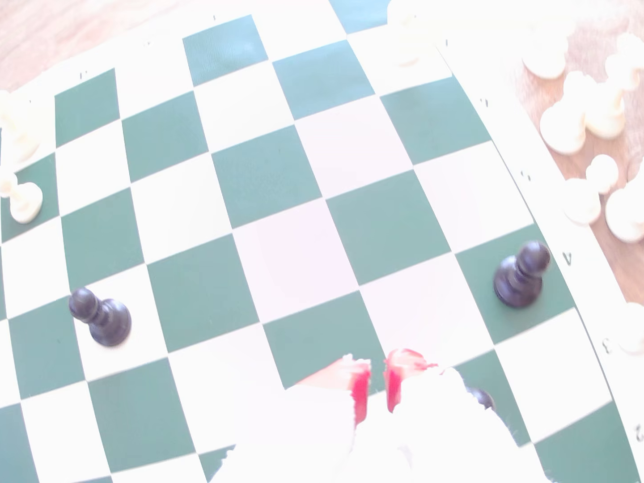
Distance between the surface at (x=83, y=235) and the surface at (x=296, y=247) please
A) 17.1 cm
B) 9.3 cm
B)
i need the depth for the surface at (x=216, y=45)
A) 41.0 cm
B) 24.9 cm
B)
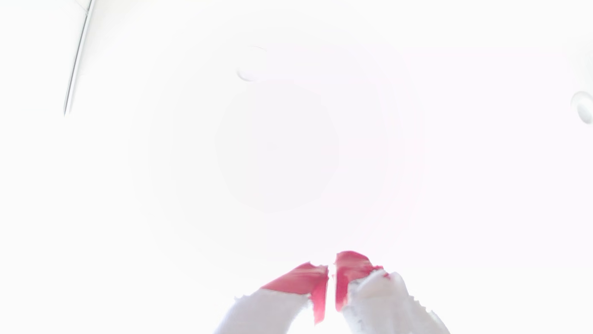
Distance between the surface at (x=539, y=196) and the surface at (x=335, y=1) please
A) 88.0 cm
B) 33.4 cm
C) 54.2 cm
D) 20.6 cm
D)
i need the depth for the surface at (x=68, y=178)
A) 21.8 cm
B) 9.6 cm
C) 14.5 cm
D) 32.9 cm
D)
